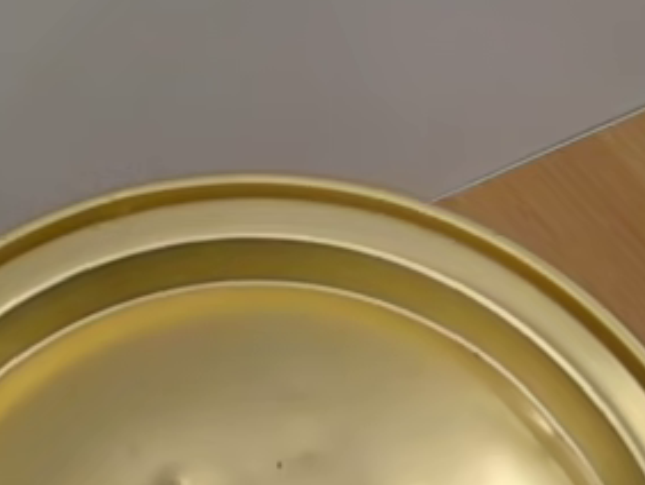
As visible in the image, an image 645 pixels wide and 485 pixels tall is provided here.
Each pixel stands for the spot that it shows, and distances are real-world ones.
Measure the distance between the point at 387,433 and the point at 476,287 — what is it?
31 mm

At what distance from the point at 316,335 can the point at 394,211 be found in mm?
27

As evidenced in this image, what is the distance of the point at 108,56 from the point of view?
9.94 inches

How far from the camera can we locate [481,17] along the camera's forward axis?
321 mm

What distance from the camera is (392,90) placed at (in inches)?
12.77

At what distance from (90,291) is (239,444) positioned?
0.039 metres

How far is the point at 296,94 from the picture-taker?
302mm

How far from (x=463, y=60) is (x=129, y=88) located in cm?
12.9

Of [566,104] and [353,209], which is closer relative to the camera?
[353,209]

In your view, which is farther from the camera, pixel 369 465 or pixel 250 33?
pixel 250 33

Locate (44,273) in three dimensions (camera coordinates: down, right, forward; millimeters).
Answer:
(6, -49, 159)

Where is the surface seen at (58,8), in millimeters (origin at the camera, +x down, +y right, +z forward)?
(-59, -67, 235)

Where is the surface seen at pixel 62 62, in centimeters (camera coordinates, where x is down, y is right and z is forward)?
(-4.8, -7.0, 24.6)

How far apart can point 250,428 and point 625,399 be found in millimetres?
65

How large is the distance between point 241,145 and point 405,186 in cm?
9.2

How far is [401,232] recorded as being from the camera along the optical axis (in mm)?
166

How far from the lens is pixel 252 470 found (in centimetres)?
15.2

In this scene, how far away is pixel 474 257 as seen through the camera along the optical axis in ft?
0.539

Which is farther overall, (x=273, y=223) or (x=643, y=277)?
(x=643, y=277)

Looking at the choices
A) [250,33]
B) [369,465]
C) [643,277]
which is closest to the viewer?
[369,465]

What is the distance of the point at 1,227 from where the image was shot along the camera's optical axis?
275 millimetres

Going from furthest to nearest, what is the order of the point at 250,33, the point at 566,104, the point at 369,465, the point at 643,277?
the point at 643,277, the point at 566,104, the point at 250,33, the point at 369,465

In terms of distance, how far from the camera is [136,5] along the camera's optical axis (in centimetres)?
24.6
